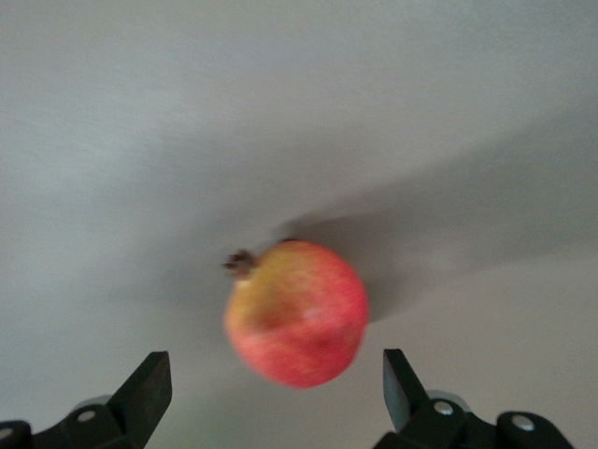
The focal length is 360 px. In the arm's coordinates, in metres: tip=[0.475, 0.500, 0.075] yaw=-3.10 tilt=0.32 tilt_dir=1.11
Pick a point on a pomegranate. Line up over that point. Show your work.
Pomegranate: pixel (297, 313)
Spot straight below the gripper: (278, 354)
Offset right in the picture ≈ 0.008 m
Offset up in the picture ≈ 0.017 m
Picture right, in the arm's axes = (cos(yaw), sin(yaw)) = (cos(-3.10), sin(-3.10)) = (-0.999, -0.042)
Picture up, in the arm's axes = (-sin(yaw), cos(yaw)) = (0.042, -0.999)
Move = offset right × picture right + offset up × picture up = 0.008 × (-0.999, -0.042) + 0.017 × (0.042, -0.999) = (-0.007, -0.017) m
New position = tip + move = (0.475, 0.500) + (-0.007, -0.017) = (0.468, 0.483) m
Distance to move = √((-0.007)² + (-0.017)²) = 0.018 m
Lined up already (within 0.02 m)? 0.018 < 0.02, so yes
